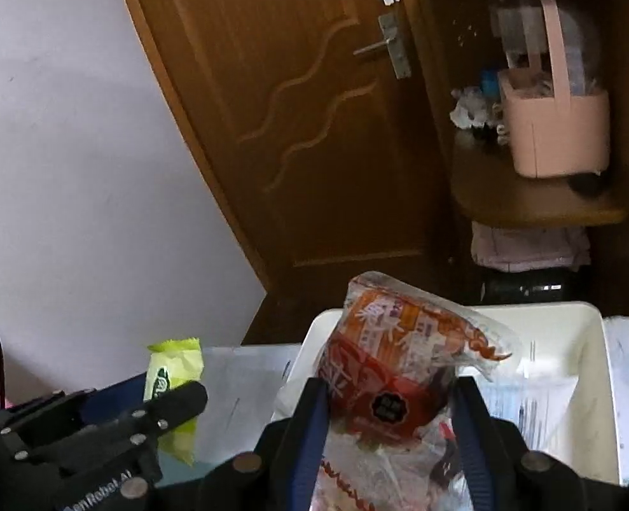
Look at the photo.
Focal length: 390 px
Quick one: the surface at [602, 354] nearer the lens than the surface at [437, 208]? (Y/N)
Y
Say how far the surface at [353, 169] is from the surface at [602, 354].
Around 1.03 meters, point to point.
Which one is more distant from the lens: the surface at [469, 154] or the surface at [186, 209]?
The more distant is the surface at [186, 209].
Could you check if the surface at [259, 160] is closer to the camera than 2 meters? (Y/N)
Y
